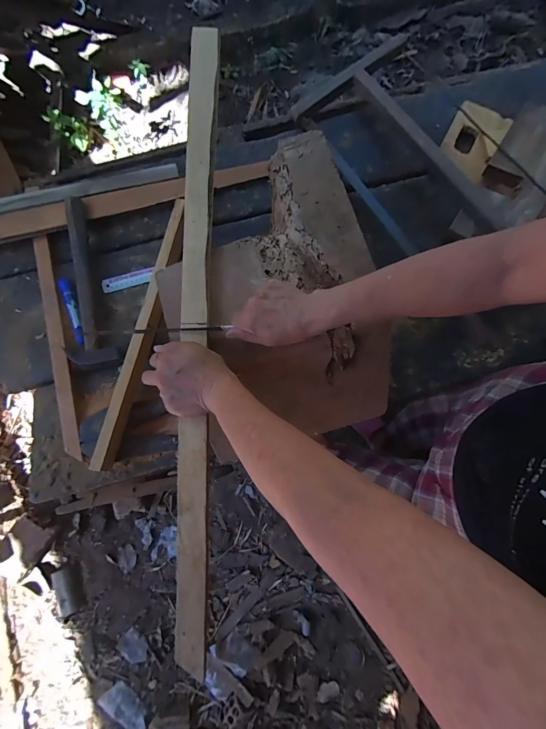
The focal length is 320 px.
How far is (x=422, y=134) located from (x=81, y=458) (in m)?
0.90

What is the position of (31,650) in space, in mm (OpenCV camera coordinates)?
(-786, 928, 1038)

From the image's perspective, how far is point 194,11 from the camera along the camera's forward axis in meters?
1.69

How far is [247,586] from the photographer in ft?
3.67

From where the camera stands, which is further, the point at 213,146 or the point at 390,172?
the point at 390,172

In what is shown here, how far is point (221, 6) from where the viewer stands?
1654 mm

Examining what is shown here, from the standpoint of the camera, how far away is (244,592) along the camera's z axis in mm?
1111

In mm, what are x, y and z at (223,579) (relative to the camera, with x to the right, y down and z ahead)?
(-175, 757, 1123)

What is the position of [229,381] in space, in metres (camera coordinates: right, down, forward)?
(-0.050, 0.019, 0.365)

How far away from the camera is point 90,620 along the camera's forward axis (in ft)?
3.46

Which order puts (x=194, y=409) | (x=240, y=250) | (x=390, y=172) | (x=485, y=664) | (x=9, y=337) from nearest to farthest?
(x=485, y=664) < (x=194, y=409) < (x=240, y=250) < (x=9, y=337) < (x=390, y=172)

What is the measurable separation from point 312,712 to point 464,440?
1293mm

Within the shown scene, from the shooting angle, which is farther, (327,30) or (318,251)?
(327,30)

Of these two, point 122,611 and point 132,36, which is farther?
point 132,36

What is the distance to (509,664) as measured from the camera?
0.13 metres

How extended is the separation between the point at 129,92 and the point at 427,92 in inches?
55.31

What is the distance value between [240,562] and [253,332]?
3.388ft

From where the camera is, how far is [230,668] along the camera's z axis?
107.0cm

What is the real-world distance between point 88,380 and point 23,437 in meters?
0.80

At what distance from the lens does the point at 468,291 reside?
0.33 m

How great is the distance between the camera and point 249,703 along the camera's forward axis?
1.05 m

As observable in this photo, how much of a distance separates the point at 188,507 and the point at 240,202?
1.948 ft

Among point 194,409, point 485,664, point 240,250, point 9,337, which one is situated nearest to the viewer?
point 485,664
